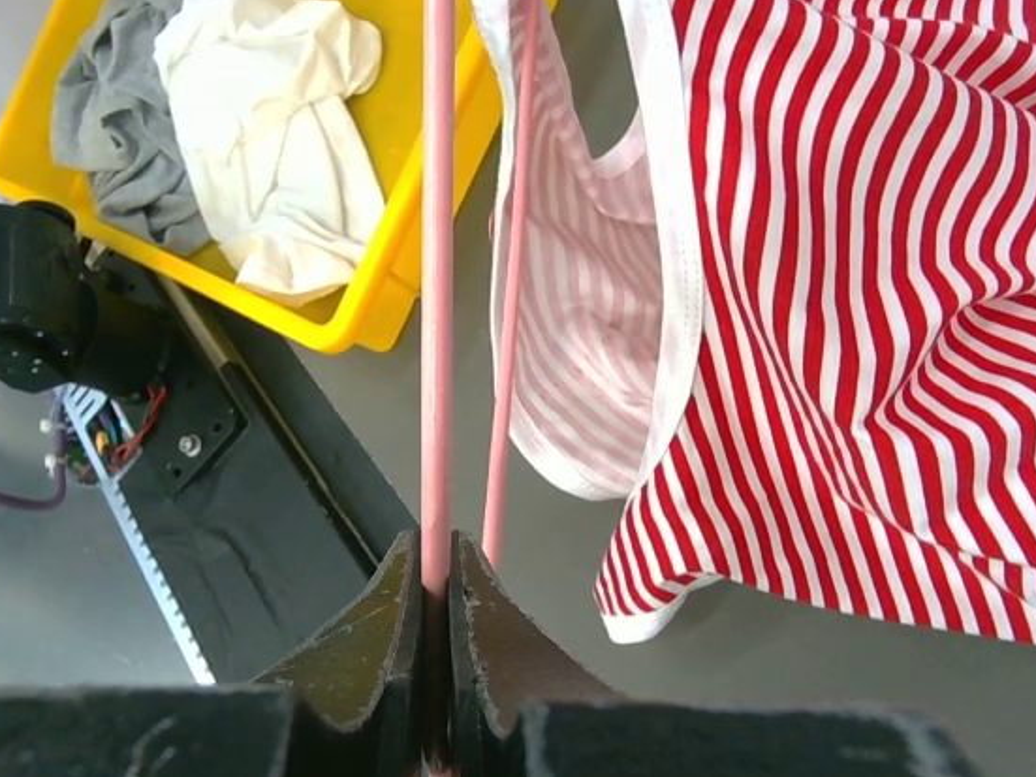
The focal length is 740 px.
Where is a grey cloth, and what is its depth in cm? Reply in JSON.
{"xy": [113, 126], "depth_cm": 50.0}
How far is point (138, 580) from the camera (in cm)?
46.4
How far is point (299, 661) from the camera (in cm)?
8.4
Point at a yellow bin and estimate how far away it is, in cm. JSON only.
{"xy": [369, 311], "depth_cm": 36.8}
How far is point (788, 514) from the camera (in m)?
0.253
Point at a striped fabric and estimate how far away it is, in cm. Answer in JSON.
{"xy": [854, 461], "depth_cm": 24.2}
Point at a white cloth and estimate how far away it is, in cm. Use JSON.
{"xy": [260, 66], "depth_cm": 42.6}
